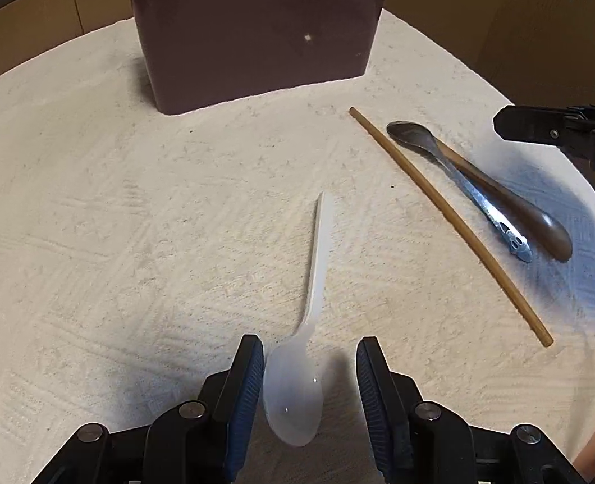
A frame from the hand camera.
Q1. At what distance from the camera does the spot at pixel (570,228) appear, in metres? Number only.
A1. 0.200

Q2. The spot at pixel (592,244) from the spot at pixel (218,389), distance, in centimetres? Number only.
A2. 27.3

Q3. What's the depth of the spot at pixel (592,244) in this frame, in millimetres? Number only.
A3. 194

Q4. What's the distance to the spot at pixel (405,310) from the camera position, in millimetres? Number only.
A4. 162

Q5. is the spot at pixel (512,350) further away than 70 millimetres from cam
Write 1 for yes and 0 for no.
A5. 1

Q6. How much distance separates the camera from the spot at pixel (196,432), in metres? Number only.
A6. 0.069

